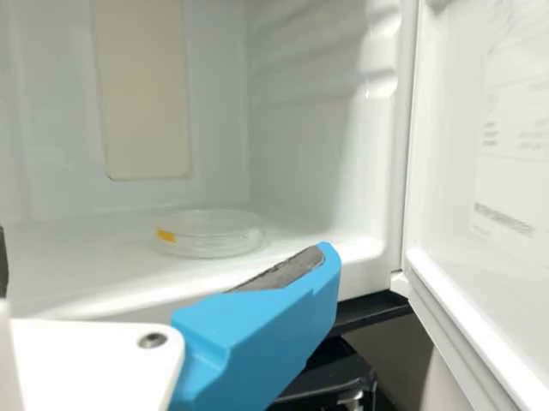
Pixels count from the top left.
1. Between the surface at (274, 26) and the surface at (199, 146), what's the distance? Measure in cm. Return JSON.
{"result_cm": 16.8}
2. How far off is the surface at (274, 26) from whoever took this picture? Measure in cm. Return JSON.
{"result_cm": 43.8}
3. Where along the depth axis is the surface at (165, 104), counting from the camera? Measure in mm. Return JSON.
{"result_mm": 461}
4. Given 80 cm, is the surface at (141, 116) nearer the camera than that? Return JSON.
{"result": true}
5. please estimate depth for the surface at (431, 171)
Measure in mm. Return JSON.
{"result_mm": 286}
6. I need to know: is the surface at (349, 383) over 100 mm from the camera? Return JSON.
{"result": true}
